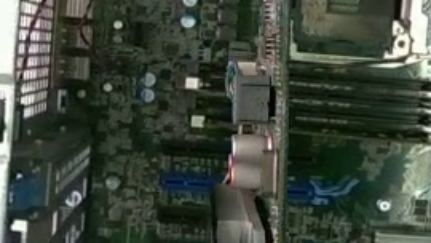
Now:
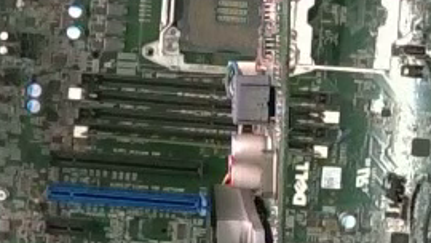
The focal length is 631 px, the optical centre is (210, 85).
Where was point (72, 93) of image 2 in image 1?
[189, 83]
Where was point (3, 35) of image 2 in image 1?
[118, 25]
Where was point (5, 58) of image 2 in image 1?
[117, 47]
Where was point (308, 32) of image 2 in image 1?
[423, 22]
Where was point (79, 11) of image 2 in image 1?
[193, 0]
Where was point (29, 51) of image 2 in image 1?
[140, 41]
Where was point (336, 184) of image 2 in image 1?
out of view
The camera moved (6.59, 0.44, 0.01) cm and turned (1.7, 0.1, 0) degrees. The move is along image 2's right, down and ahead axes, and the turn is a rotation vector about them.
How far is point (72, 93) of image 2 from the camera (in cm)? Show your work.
Match in image 1: (189, 83)
Lens distortion: small
Without the rotation = (189, 83) rotated by (-1.7, -0.1, 0) degrees = (188, 102)
Shift in x = 188 - 72 = 116 px
Pixels from centre = 188 - 210 = -22 px
Depth = (focal length × move right - pixels from centre × move ahead) / shift = (631 × 6.59 - (-22) × 0.01) / 116 = (4158.29 - (-0.22)) / 116 = 4158.51 / 116 = 35.8 cm
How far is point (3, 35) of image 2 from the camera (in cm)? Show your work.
Match in image 1: (118, 25)
Lens distortion: small
Without the rotation = (118, 25) rotated by (-1.7, -0.1, 0) degrees = (117, 44)
Shift in x = 117 - 3 = 114 px
Pixels from centre = 117 - 210 = -93 px
Depth = (focal length × move right - pixels from centre × move ahead) / shift = (631 × 6.59 - (-93) × 0.01) / 114 = (4158.29 - (-0.93)) / 114 = 4159.22 / 114 = 36.5 cm
